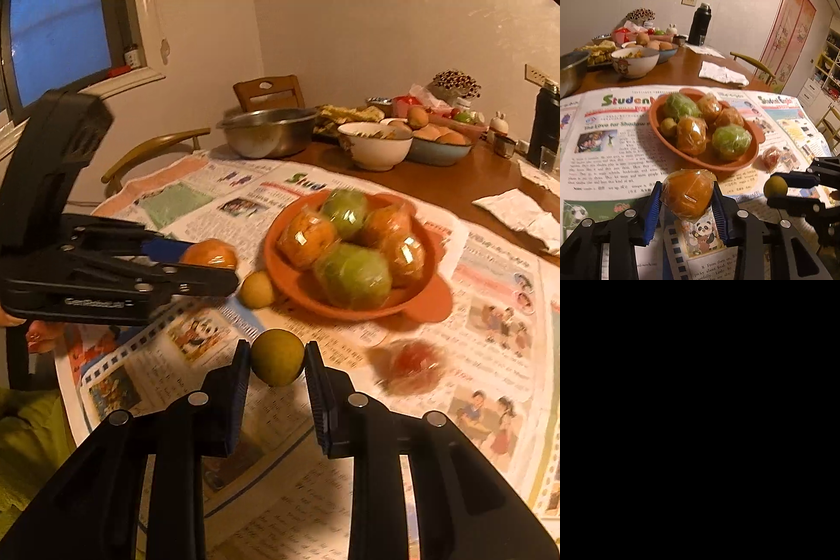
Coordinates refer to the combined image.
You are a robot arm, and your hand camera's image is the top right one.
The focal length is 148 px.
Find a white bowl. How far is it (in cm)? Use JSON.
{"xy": [634, 62], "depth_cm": 24.5}
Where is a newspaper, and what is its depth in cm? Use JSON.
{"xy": [614, 165], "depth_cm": 15.1}
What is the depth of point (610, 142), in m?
0.17
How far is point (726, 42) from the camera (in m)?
1.08
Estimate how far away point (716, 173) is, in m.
0.17
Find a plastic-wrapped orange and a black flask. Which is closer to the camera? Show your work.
Plastic-wrapped orange: at (688, 192), depth: about 9.5 cm
Black flask: at (699, 24), depth: about 60.5 cm
Compare the depths: 9.5 < 60.5
Closer to the camera: plastic-wrapped orange
